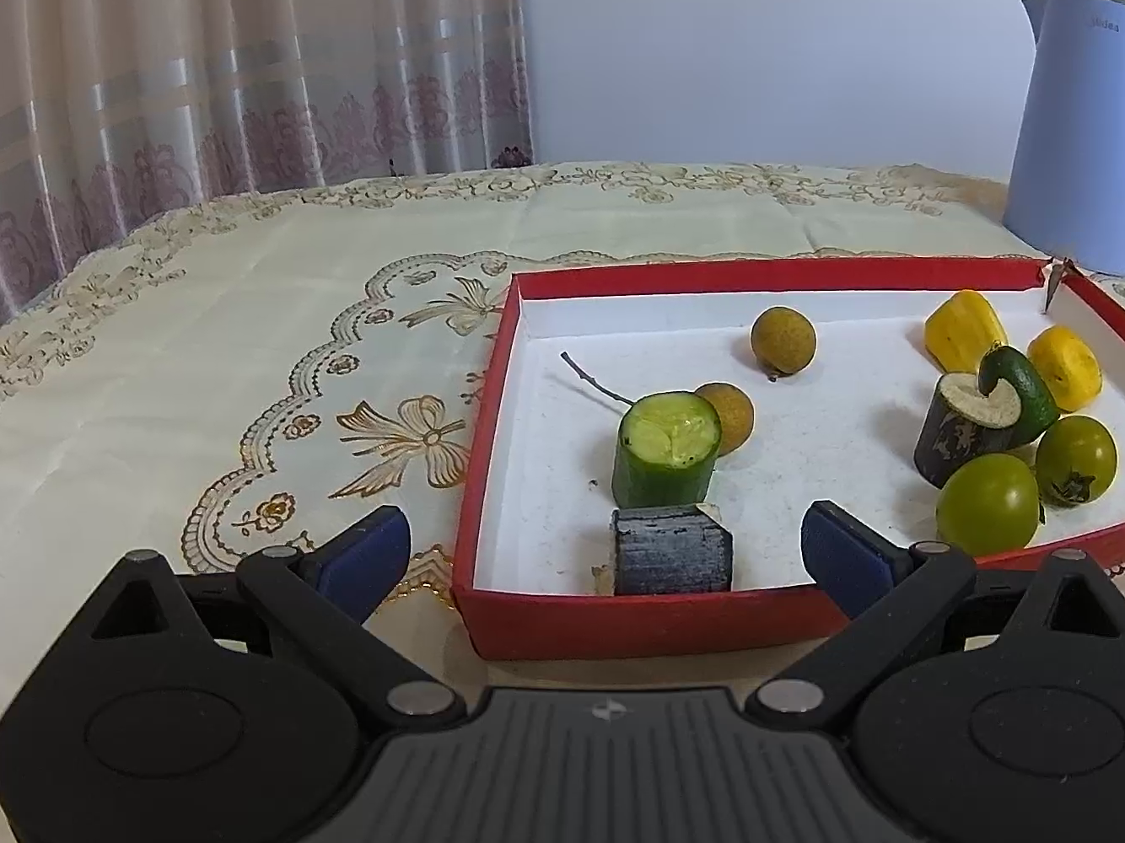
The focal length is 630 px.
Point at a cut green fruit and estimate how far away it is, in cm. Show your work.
Position in the image: (670, 433)
Opposite edges: (616, 449), (718, 449)
Size in pixels = 718 - 616 = 102 px
True size ≈ 3.1 cm
Depth = focal length · true size / size in pixels = 630 · 3.1 / 102 = 19.1 cm
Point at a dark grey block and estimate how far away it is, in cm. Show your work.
Position in the image: (665, 551)
Opposite edges: (614, 552), (731, 548)
Size in pixels = √((731 - 614)² + (552 - 548)²) = 117 px
True size ≈ 2.9 cm
Depth = focal length · true size / size in pixels = 630 · 2.9 / 117 = 15.6 cm
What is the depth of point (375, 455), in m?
0.237
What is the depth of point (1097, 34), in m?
0.318
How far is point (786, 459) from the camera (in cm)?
22.5
